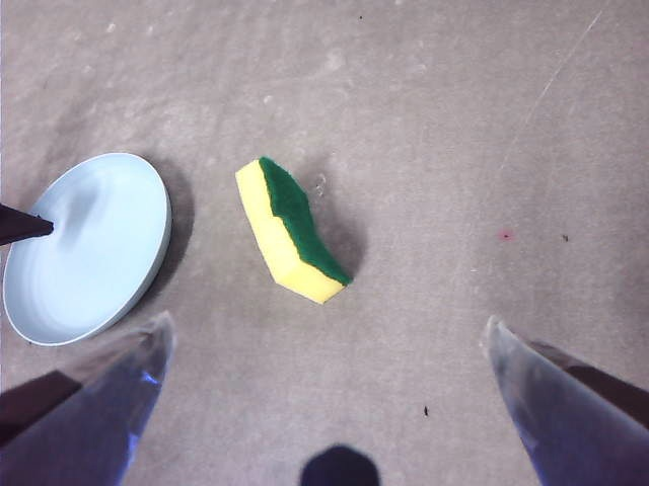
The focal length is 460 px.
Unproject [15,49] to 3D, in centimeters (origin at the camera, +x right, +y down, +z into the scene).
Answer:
(-48.2, -29.4, 69.3)

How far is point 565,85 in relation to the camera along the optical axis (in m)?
0.347

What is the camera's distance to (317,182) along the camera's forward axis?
1.307ft

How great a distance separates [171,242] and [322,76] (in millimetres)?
215

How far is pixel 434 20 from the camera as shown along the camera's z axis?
0.418 meters

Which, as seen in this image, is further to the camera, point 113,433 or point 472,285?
point 472,285

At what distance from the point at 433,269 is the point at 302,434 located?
150mm

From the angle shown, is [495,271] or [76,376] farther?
[495,271]

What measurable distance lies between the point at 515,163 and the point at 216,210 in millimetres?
261

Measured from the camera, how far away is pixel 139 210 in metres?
0.456

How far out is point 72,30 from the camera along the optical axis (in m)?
0.649

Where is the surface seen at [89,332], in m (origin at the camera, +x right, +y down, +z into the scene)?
(-0.206, 0.077, 0.389)

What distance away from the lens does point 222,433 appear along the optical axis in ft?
1.130

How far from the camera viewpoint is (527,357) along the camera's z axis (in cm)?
10.6

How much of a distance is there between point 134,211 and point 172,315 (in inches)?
4.92

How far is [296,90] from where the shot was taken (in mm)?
448

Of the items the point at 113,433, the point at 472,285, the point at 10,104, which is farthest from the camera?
the point at 10,104

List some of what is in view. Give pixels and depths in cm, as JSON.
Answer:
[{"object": "cloth", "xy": [291, 231], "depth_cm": 31.3}, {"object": "plate", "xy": [87, 248], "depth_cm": 46.2}]
